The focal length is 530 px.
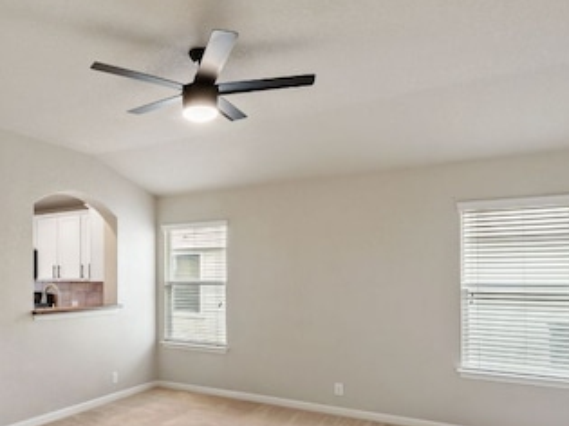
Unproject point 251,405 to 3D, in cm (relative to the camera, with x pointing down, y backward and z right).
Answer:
(211, -561, -36)

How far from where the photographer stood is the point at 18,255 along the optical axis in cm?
436

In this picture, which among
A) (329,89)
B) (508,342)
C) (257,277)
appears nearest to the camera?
(329,89)

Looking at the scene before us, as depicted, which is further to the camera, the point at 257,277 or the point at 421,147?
the point at 257,277

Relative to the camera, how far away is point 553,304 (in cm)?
488

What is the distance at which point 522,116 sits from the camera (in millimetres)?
4451

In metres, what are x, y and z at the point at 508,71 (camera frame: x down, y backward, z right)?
(-0.87, -3.86, 1.36)

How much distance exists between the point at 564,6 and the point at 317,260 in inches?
125

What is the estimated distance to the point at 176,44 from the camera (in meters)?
3.09

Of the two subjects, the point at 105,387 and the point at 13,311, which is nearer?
the point at 13,311

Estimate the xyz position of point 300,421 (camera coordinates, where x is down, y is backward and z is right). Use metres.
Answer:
(2.04, -5.08, 0.15)

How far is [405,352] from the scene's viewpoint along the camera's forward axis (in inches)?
205

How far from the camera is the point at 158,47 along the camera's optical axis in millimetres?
3113

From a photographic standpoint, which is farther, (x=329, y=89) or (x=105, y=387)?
(x=105, y=387)

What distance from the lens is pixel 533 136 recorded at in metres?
4.73

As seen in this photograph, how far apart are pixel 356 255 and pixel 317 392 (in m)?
1.49

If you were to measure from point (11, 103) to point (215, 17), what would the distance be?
1.96 m

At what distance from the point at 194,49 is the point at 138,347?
402 centimetres

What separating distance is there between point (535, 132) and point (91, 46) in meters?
3.43

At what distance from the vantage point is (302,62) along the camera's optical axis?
11.4 feet

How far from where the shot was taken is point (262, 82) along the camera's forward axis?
2.98m

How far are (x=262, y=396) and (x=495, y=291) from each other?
8.31 ft

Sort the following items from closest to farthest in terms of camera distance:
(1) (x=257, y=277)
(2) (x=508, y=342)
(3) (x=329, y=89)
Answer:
1. (3) (x=329, y=89)
2. (2) (x=508, y=342)
3. (1) (x=257, y=277)
